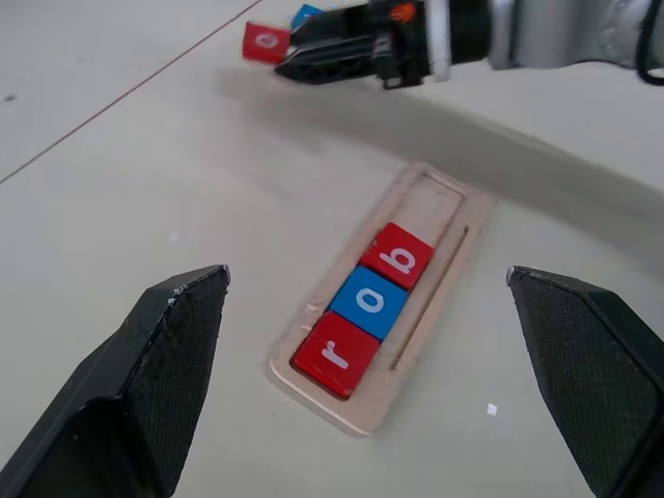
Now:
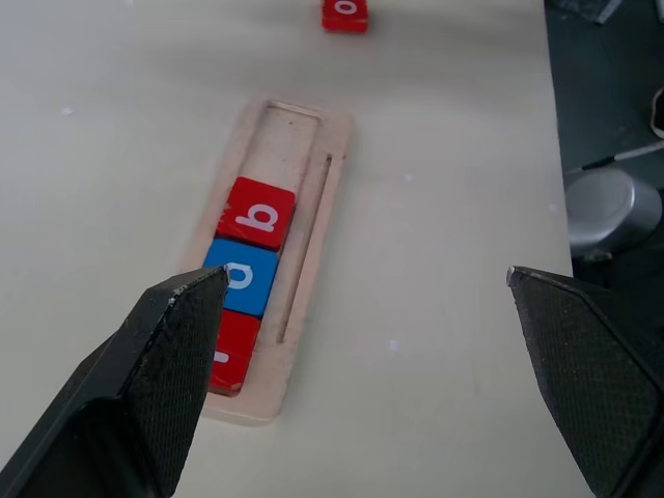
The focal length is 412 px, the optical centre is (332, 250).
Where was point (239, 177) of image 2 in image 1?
[389, 222]
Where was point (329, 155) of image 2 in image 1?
[467, 226]
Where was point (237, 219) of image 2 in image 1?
[380, 255]
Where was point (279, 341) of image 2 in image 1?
[391, 368]
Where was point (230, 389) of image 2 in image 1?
[342, 394]
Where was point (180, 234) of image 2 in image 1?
[330, 254]
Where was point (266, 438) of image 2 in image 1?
[360, 448]
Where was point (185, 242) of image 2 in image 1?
[333, 261]
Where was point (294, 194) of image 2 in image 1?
[432, 249]
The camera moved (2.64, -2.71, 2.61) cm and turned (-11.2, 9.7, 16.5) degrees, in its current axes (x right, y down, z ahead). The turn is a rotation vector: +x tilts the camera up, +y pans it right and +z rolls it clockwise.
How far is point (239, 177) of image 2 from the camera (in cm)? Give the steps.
In image 1: (389, 222)
Lens distortion: small
With the camera's turn undone = (389, 222) rotated by (11.2, -9.7, -16.5) degrees = (298, 135)
Shift in x = 298 - 239 = 59 px
Pixels from centre = 298 - 332 = -34 px
Depth = (focal length · move right - pixels from centre · move ahead) / shift = (412 · 2.64 - (-34) · 2.61) / 59 = (1087.68 - (-88.74)) / 59 = 1176.42 / 59 = 19.9 cm
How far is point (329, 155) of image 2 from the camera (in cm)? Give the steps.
In image 1: (467, 226)
Lens distortion: small
With the camera's turn undone = (467, 226) rotated by (11.2, -9.7, -16.5) degrees = (374, 119)
Shift in x = 374 - 329 = 45 px
Pixels from centre = 374 - 332 = 42 px
Depth = (focal length · move right - pixels from centre · move ahead) / shift = (412 · 2.64 - 42 · 2.61) / 45 = (1087.68 - 109.62) / 45 = 978.06 / 45 = 21.7 cm
